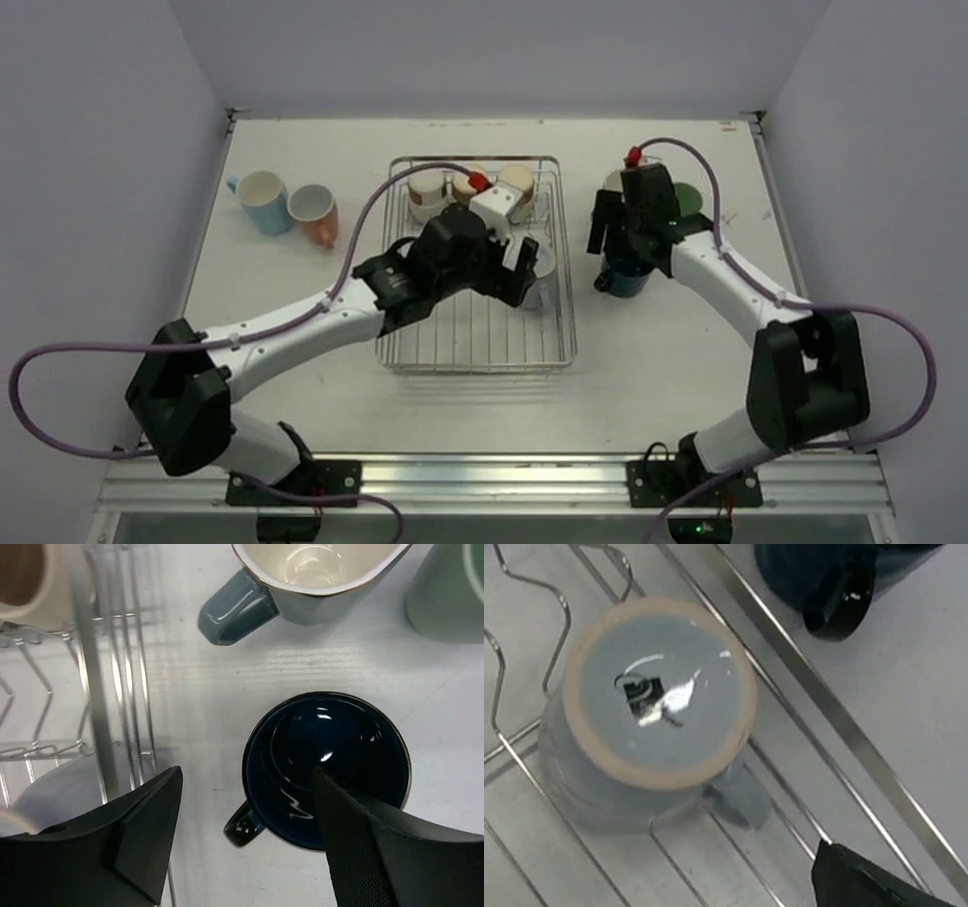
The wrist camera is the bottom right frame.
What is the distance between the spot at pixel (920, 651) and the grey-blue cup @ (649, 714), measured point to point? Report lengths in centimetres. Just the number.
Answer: 22.7
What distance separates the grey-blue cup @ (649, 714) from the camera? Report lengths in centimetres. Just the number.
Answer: 20.5
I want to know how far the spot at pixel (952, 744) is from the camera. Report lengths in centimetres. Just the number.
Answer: 37.1
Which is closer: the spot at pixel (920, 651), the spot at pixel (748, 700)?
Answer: spot at pixel (748, 700)
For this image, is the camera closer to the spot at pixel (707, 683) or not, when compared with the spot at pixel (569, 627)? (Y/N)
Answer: Y
